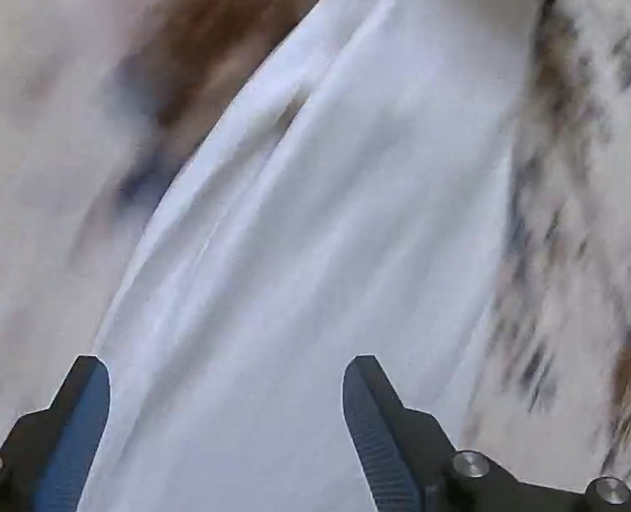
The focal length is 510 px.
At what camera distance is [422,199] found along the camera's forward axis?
0.34 meters

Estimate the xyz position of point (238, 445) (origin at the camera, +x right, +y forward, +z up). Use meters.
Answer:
(-0.039, 0.259, -0.103)

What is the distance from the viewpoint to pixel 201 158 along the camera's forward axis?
0.26m

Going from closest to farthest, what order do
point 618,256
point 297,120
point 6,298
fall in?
1. point 6,298
2. point 297,120
3. point 618,256

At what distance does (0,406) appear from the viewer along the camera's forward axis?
7.63 inches

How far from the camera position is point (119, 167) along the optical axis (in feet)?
0.77

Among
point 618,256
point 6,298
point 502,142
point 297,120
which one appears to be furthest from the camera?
point 618,256

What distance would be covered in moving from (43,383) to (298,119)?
0.649 feet

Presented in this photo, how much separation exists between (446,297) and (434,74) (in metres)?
0.16

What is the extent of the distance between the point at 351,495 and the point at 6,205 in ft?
0.87

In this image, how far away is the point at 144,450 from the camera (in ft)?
0.76

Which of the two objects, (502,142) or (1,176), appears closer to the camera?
(1,176)

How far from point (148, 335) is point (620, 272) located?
1.856 ft

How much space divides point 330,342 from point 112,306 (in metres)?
0.13

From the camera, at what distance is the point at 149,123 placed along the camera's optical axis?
0.798ft

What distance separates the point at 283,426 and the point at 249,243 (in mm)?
104

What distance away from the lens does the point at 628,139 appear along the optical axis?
600 millimetres

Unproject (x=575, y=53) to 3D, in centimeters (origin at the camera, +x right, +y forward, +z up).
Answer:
(33.4, 53.8, 24.1)

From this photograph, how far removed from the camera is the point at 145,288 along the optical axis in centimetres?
23.7

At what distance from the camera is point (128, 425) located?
22.7 centimetres

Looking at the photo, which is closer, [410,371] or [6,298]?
[6,298]

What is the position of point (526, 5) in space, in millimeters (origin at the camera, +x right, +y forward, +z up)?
(237, 464, 260)

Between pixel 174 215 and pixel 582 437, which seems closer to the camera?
pixel 174 215
